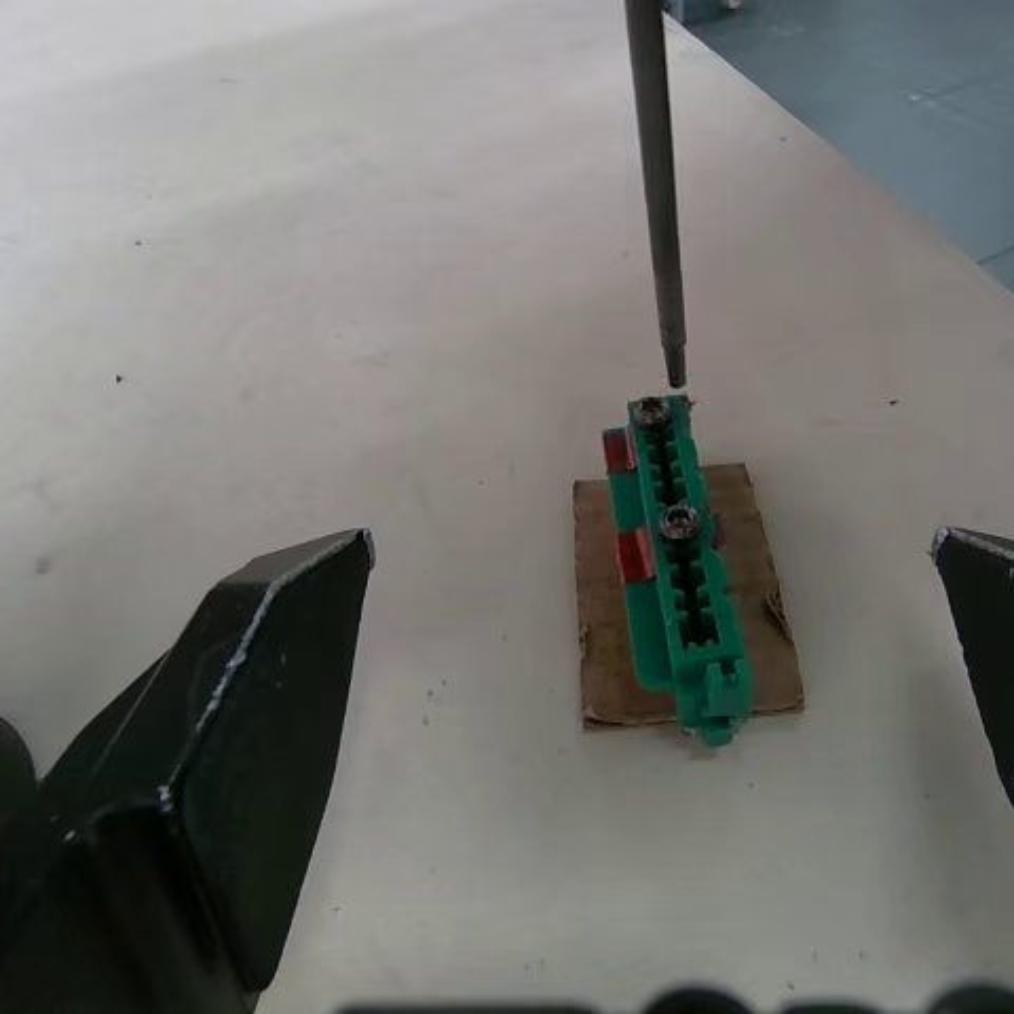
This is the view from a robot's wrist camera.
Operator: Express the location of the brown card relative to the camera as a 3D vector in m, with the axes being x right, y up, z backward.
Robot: [0.004, -0.025, -0.105]
